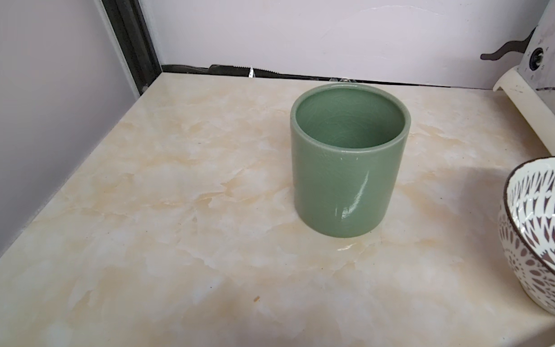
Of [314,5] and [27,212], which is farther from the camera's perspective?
[314,5]

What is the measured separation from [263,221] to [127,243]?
101 mm

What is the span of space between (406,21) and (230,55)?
0.247 m

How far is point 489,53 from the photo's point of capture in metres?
0.398

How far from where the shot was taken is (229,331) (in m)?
0.180

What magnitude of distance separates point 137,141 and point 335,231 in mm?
223

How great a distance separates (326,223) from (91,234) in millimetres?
177

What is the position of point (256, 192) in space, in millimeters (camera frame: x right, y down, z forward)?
(-17, 16, 263)

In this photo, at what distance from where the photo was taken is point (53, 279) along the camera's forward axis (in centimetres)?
21.6

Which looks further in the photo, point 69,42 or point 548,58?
point 69,42

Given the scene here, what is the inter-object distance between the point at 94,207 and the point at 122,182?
0.030m

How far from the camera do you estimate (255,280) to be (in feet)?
0.665

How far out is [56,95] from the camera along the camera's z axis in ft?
1.175

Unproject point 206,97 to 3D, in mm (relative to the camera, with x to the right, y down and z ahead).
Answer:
(-83, -84, 386)

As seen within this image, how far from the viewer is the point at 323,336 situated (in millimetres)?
172

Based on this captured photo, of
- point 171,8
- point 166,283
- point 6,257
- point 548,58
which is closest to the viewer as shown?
point 166,283

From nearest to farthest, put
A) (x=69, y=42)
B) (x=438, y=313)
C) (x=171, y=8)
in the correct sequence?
(x=438, y=313)
(x=69, y=42)
(x=171, y=8)

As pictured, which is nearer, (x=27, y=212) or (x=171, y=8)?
(x=27, y=212)

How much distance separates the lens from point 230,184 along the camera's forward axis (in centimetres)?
27.3

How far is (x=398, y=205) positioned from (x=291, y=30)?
29.2 centimetres

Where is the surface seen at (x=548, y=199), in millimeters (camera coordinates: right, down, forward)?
(184, 16, 188)

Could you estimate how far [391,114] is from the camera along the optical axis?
0.216 meters

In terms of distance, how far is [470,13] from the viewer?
380 mm
